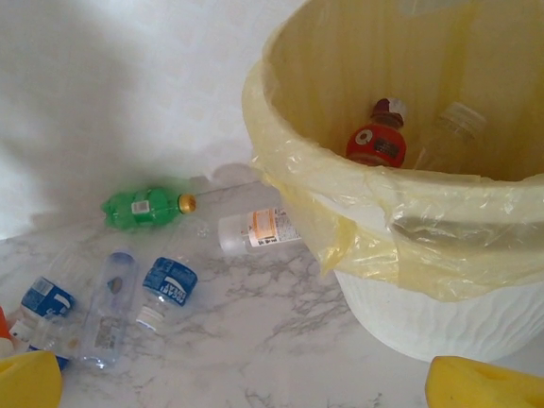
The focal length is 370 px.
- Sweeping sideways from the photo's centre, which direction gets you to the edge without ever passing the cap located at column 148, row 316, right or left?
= right
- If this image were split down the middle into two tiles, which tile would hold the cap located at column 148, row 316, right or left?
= left
